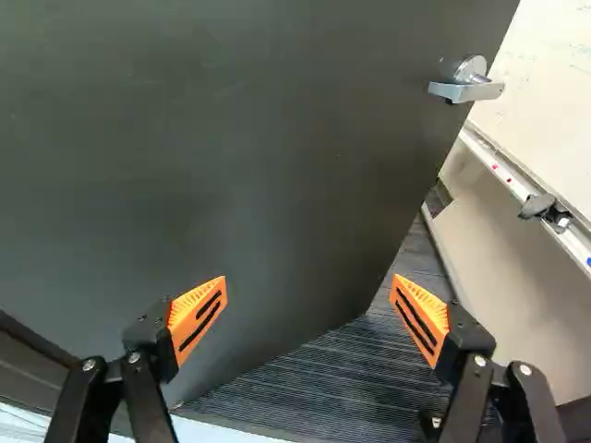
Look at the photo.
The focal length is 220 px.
The door panel located at x=231, y=158 and the whiteboard located at x=546, y=83: distance? approx. 46.1 inches
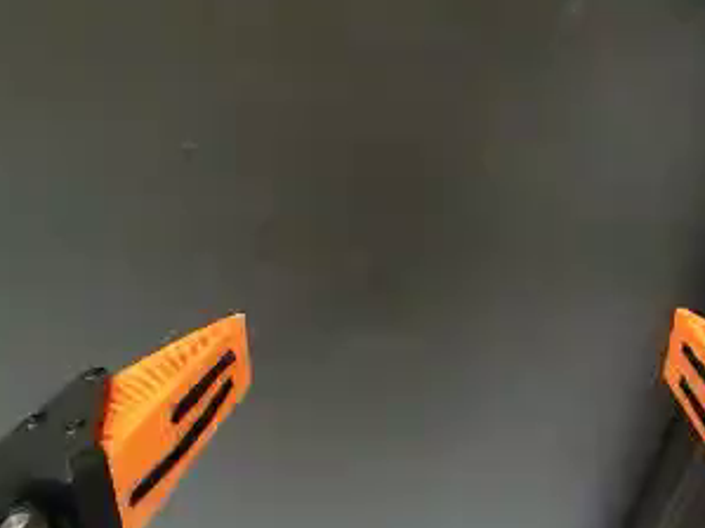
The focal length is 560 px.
Point x=585, y=522 and point x=62, y=34: distance? approx. 25.2 inches
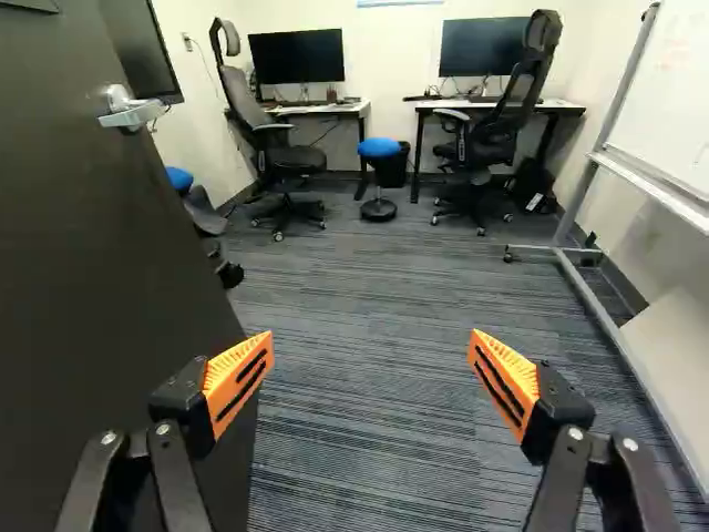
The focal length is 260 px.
Point x=208, y=98 and the open door located at x=101, y=278: distance? approx. 94.9 inches
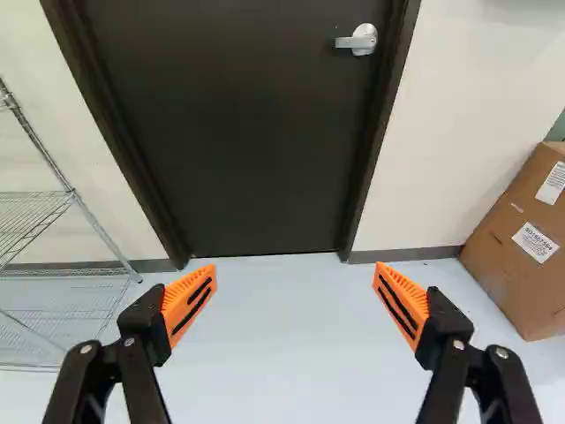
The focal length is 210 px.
Point x=216, y=335 and point x=463, y=215: distance? approx. 52.4 inches
